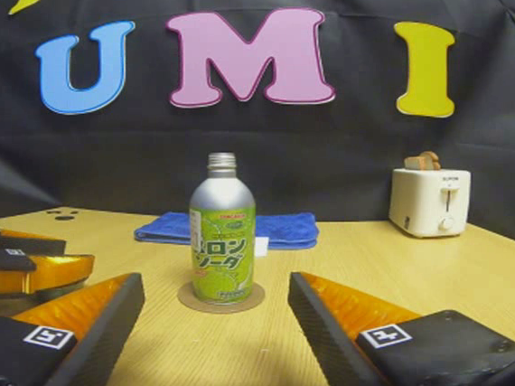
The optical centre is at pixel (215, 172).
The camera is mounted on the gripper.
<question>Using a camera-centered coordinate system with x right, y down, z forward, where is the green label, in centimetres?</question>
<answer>(0.2, 6.0, 25.9)</answer>
